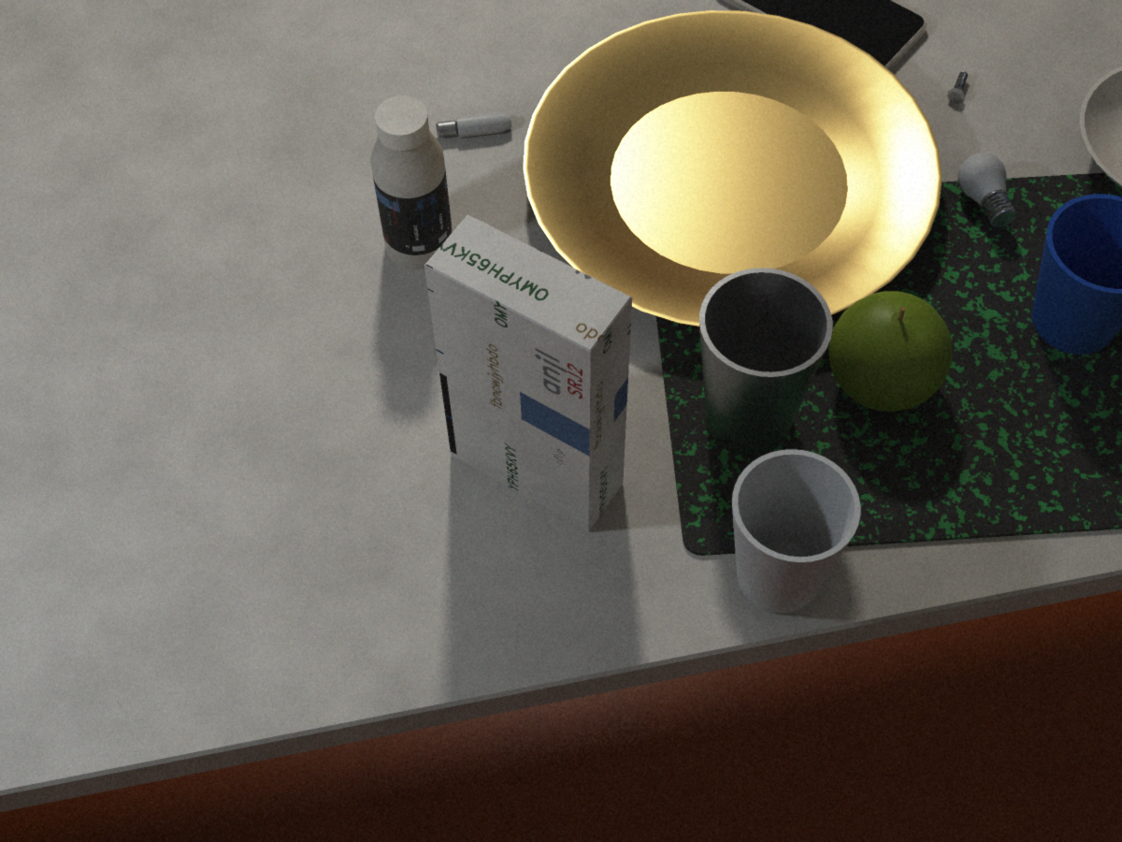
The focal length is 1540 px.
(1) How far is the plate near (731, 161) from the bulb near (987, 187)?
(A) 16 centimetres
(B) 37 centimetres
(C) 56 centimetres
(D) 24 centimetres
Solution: A
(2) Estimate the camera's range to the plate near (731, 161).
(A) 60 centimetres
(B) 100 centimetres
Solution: B
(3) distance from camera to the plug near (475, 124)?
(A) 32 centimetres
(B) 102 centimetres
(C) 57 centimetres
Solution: B
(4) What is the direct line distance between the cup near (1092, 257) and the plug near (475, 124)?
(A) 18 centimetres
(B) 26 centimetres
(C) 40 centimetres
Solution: C
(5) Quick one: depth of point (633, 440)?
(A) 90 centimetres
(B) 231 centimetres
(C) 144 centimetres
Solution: A
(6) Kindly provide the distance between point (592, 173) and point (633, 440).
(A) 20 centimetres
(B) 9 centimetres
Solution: A
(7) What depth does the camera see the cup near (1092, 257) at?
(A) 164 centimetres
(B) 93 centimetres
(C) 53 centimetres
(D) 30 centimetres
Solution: B
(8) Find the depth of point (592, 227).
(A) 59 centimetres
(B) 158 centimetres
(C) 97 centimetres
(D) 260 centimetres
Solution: C
